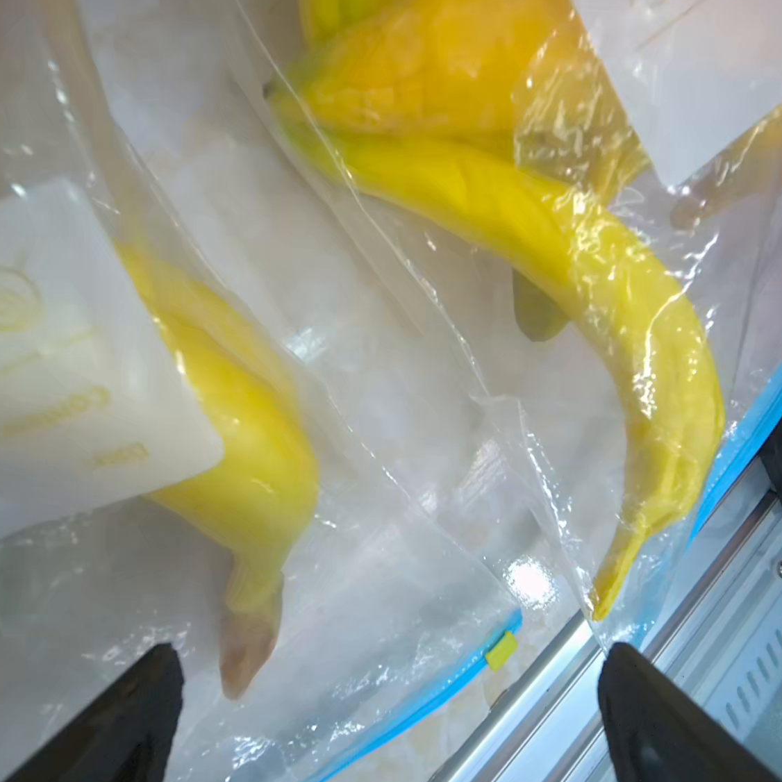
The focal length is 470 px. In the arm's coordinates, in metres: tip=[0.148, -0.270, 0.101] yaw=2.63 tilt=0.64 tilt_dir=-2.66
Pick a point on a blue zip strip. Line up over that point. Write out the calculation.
Blue zip strip: pixel (447, 688)
Spot straight below the gripper: (305, 554)
Offset right in the picture ≈ 0.058 m
Offset up in the picture ≈ -0.055 m
Picture right, in the arm's axes = (cos(yaw), sin(yaw)) = (cos(2.63), sin(2.63)) = (-0.872, 0.490)
Picture up, in the arm's axes = (-sin(yaw), cos(yaw)) = (-0.490, -0.872)
Move = offset right × picture right + offset up × picture up = 0.058 × (-0.872, 0.490) + (-0.055) × (-0.490, -0.872) = (-0.024, 0.076) m
Target = tip + move = (0.148, -0.270) + (-0.024, 0.076) = (0.124, -0.194) m
Distance to move = √((-0.024)² + 0.076²) = 0.080 m
Lined up before moving (within 0.02 m)? 0.080 ≥ 0.02, so no
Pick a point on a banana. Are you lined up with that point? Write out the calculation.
Banana: pixel (248, 503)
Spot straight below the gripper: (305, 554)
Offset right in the picture ≈ -0.027 m
Offset up in the picture ≈ 0.030 m
Picture right, in the arm's axes = (cos(yaw), sin(yaw)) = (cos(2.63), sin(2.63)) = (-0.872, 0.490)
Picture up, in the arm's axes = (-sin(yaw), cos(yaw)) = (-0.490, -0.872)
Move = offset right × picture right + offset up × picture up = -0.027 × (-0.872, 0.490) + 0.030 × (-0.490, -0.872) = (0.009, -0.039) m
Target = tip + move = (0.148, -0.270) + (0.009, -0.039) = (0.157, -0.309) m
Distance to move = √(0.009² + (-0.039)²) = 0.040 m
Lined up (within 0.02 m)? 0.040 ≥ 0.02, so no
